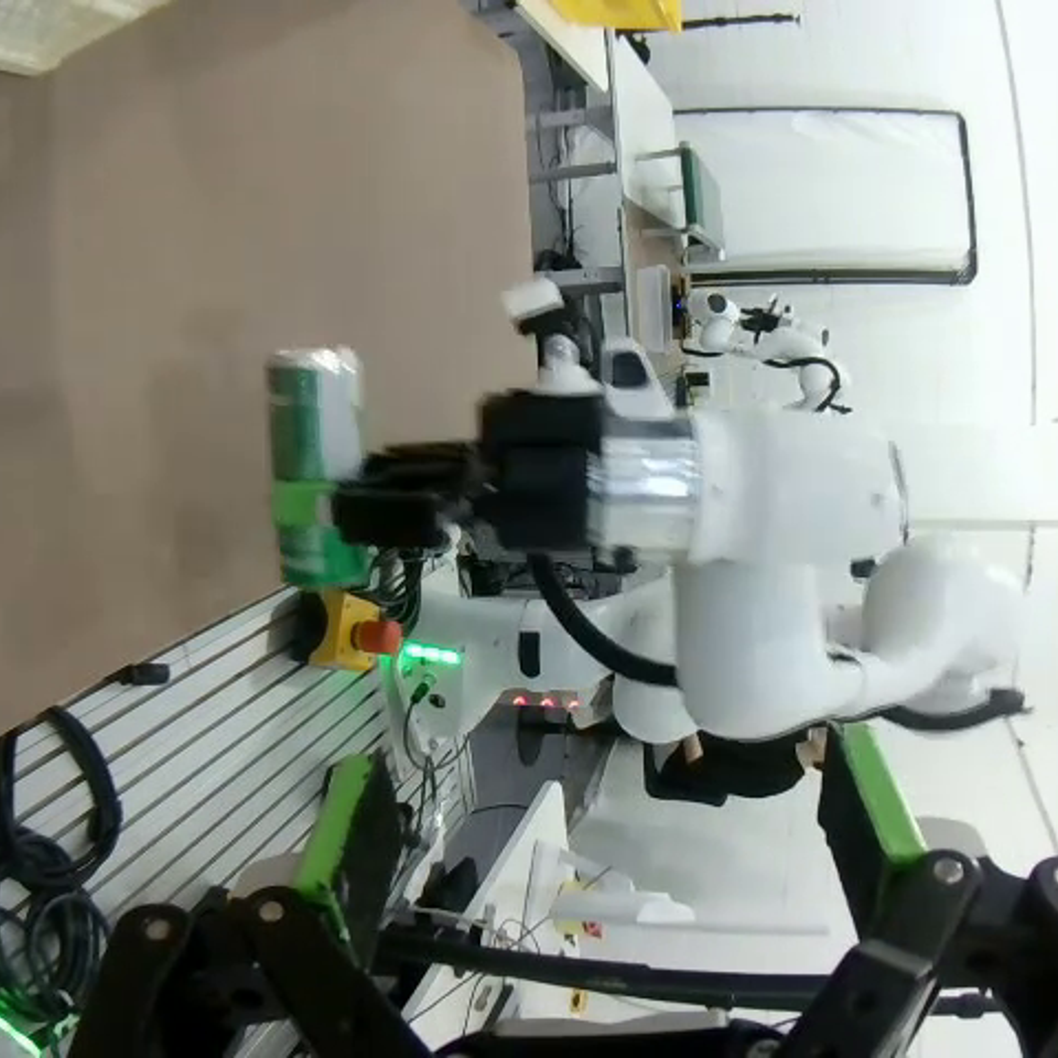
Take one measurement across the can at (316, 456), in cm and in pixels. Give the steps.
True size ≈ 12.6 cm
Edge pixels: (310, 349), (324, 586)
Size in the image = √((324 - 310)² + (586 - 349)²) = 237 px
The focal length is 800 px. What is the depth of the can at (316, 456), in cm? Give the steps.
Distance from the camera = focal length × true size / size in the image = 800 × 12.6 / 237 = 42.5 cm
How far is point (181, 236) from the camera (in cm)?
44.7
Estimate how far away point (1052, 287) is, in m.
3.611
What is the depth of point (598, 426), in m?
0.405
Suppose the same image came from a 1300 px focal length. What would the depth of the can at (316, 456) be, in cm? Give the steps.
Distance from the camera = focal length × true size / size in the image = 1300 × 12.6 / 237 = 69.1 cm
